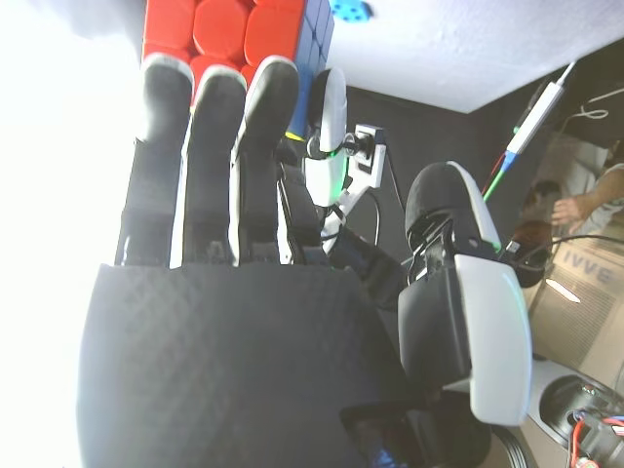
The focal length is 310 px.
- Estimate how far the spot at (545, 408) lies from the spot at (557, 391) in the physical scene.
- around 0.032 metres
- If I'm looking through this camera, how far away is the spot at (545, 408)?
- around 0.461 metres
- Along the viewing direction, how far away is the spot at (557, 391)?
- around 0.464 metres
